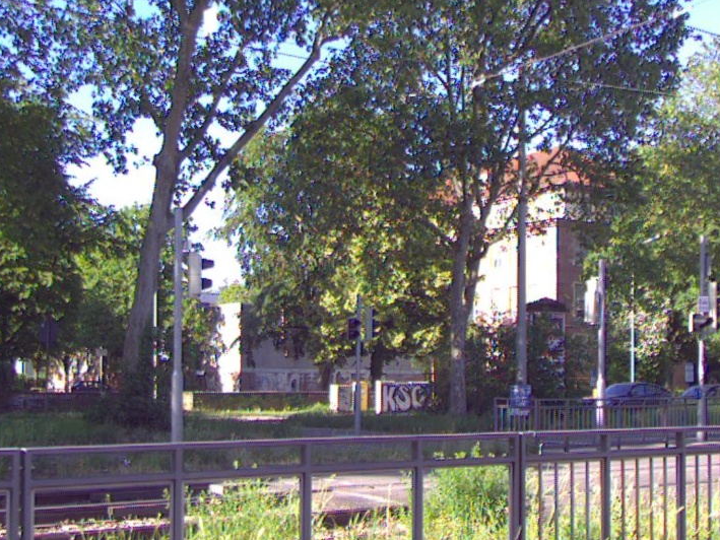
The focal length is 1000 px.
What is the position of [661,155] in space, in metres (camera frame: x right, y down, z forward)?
(12.40, -4.48, 43.21)

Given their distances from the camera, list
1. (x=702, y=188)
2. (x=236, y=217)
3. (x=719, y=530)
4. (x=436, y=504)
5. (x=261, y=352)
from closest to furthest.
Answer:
1. (x=436, y=504)
2. (x=719, y=530)
3. (x=702, y=188)
4. (x=236, y=217)
5. (x=261, y=352)

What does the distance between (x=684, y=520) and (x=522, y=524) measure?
117 centimetres

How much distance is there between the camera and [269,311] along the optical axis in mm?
62613

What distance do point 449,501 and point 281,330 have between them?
5641 cm

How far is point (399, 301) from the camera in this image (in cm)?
5081

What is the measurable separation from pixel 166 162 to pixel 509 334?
42.1ft

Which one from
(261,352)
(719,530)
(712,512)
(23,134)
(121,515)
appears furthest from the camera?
(261,352)

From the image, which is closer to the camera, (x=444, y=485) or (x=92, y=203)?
(x=444, y=485)

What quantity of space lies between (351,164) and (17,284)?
62.4ft

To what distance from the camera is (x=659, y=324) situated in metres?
66.0

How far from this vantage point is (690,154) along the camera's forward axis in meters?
40.9

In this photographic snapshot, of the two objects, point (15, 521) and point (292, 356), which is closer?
point (15, 521)

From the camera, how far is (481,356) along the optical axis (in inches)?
1291

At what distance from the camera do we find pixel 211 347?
73.3m

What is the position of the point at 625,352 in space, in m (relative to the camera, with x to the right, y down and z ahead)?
(16.37, 5.06, 63.64)

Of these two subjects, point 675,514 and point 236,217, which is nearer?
point 675,514

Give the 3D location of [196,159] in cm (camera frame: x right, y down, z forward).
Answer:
(-403, -256, 2436)

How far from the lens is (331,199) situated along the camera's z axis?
28.4 m

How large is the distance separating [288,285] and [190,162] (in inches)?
1308

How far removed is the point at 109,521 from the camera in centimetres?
869

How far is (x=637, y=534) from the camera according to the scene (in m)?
6.53

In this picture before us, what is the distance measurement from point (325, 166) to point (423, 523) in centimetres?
2143
